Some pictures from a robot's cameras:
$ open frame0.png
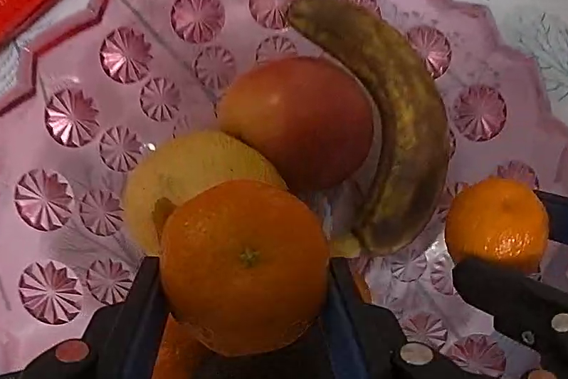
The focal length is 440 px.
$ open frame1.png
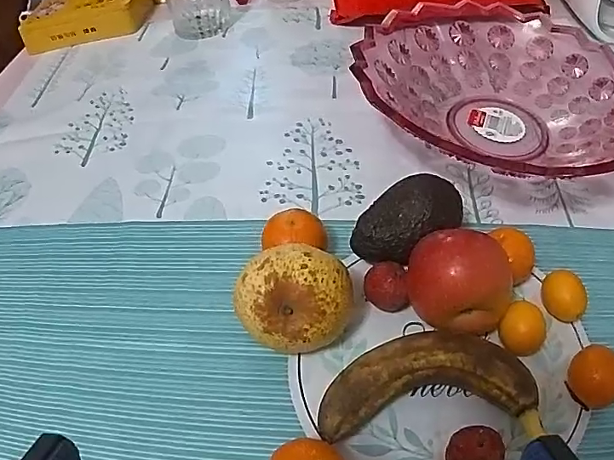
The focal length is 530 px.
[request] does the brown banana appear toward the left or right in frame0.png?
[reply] right
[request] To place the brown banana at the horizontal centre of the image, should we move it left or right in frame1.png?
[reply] left
